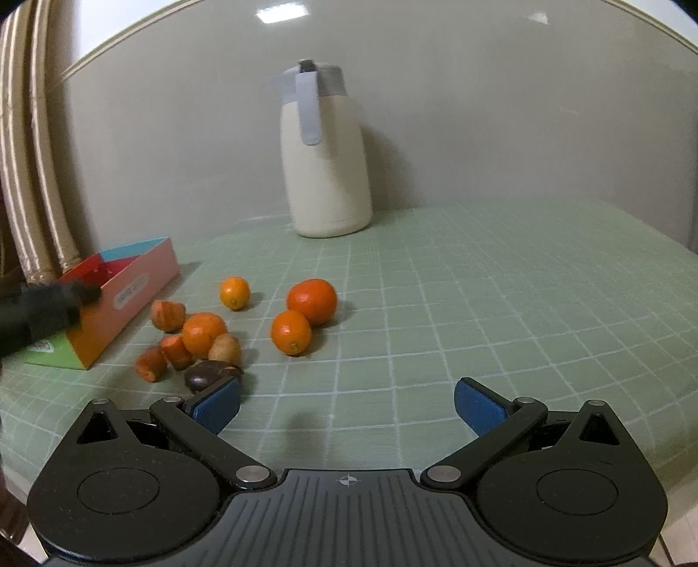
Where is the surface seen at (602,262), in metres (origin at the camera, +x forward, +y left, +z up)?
(0.303, -0.306, 0.046)

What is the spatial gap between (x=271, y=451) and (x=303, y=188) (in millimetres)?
372

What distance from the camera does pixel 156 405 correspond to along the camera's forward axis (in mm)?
81

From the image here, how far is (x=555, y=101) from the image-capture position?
45.5 centimetres

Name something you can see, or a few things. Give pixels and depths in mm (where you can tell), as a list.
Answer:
- striped curtain (26, 174)
- colourful open box (130, 297): 325 mm
- small potato (224, 347): 222 mm
- green checked mat (480, 305): 266 mm
- dark fruit (204, 374): 190 mm
- white thermos jug (325, 161): 415 mm

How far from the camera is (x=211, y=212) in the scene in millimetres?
619

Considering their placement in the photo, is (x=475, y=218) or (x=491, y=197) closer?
(x=475, y=218)

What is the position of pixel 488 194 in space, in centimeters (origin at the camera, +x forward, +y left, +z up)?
(56.4, -27.1, 20.4)

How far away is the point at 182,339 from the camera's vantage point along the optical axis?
235 millimetres

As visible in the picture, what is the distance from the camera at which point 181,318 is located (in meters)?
0.29

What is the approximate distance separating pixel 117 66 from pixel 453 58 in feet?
2.38

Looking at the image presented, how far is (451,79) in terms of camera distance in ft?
1.53

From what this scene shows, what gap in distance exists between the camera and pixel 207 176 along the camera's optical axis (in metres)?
0.58

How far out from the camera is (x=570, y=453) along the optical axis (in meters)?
0.06

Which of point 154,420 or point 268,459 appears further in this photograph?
point 268,459

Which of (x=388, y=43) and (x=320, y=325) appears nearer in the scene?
(x=320, y=325)

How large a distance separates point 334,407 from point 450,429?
0.228 feet

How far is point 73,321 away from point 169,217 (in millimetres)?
586
